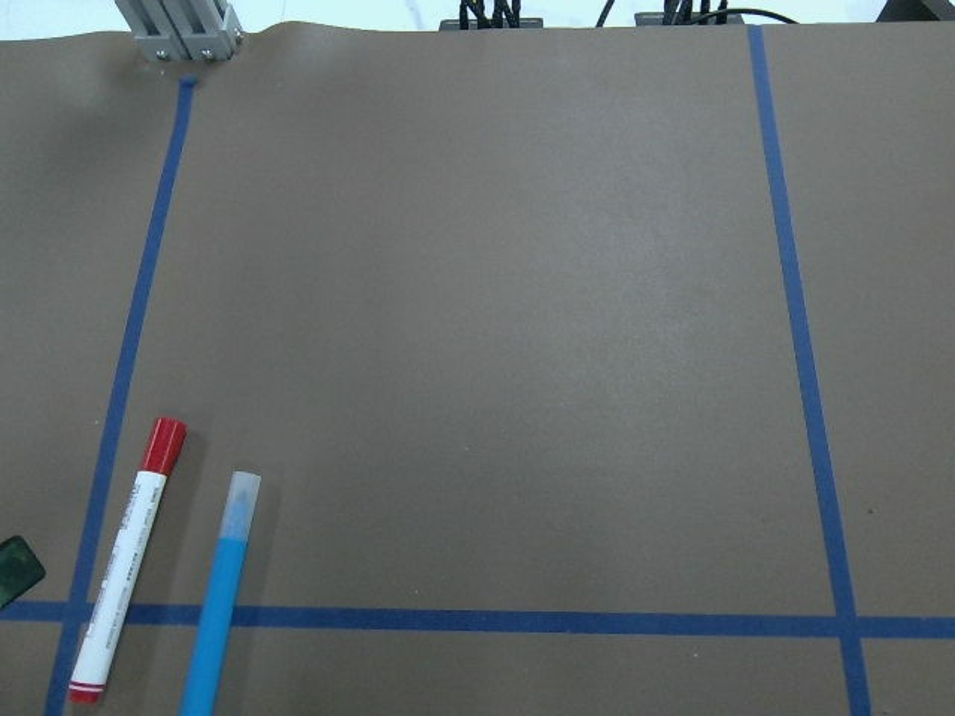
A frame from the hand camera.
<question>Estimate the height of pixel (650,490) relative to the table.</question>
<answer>0.000 m.</answer>
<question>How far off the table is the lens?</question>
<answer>0.375 m.</answer>
